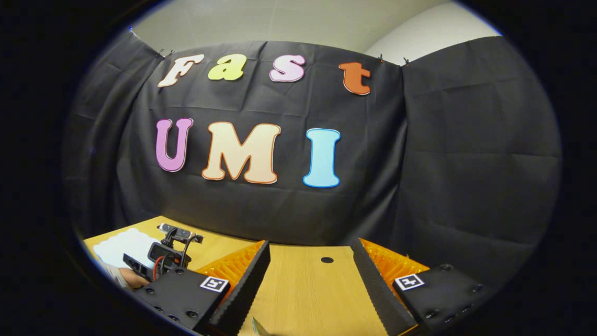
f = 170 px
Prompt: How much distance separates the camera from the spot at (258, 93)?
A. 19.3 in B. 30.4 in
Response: B.

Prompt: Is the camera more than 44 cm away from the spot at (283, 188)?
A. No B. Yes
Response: B.

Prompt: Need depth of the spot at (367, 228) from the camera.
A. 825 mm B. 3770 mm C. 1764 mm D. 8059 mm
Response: A.

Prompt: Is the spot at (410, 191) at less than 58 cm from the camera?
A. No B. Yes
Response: A.

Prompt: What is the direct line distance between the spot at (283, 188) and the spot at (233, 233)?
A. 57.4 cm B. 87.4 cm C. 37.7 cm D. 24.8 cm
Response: C.

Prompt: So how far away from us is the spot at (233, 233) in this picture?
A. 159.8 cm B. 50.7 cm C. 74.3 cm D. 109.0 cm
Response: C.

